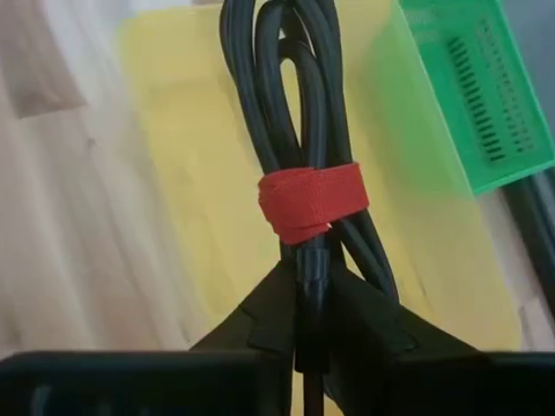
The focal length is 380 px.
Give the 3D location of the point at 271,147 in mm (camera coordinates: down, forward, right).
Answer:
(-15, 91, -2)

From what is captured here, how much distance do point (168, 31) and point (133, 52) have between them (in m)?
0.022

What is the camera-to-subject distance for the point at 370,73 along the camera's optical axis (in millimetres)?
294

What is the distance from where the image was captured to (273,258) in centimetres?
26.3

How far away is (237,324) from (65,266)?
19.2cm

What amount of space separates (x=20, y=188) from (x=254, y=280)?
0.154 m

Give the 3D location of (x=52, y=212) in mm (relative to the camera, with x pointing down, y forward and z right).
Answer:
(3, 221, -134)

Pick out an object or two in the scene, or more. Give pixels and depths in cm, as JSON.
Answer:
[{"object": "red strap", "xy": [309, 202], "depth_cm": 8.3}]

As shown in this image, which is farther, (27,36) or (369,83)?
(369,83)

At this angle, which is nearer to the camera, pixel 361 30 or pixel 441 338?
pixel 441 338

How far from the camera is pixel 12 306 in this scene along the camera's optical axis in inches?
8.09

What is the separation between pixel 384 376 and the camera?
0.060 metres

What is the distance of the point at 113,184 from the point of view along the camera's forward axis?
0.771 feet

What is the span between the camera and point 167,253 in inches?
9.42

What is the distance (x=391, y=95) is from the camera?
0.281 meters

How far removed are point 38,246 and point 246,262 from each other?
12.6cm

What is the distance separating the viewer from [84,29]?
24.6 cm

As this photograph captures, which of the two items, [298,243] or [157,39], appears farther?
[157,39]
